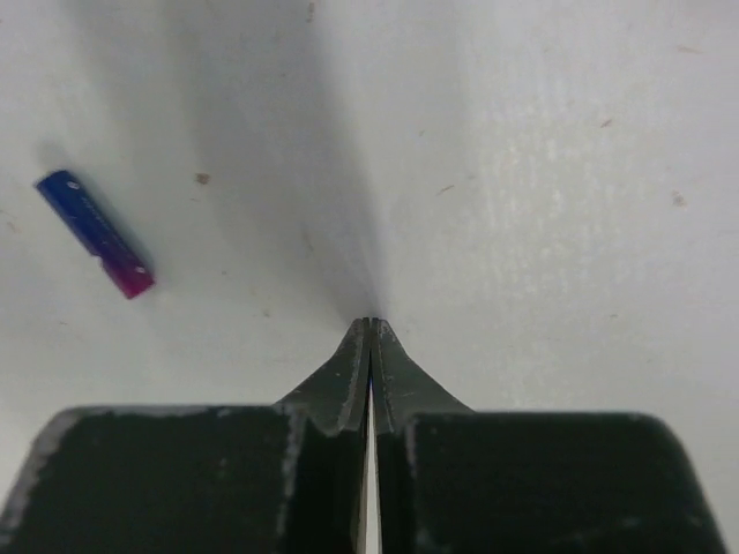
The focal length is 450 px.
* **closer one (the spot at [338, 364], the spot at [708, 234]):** spot at [338, 364]
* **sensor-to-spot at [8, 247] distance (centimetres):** 14.6
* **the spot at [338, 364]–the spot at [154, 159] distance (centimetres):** 8.6
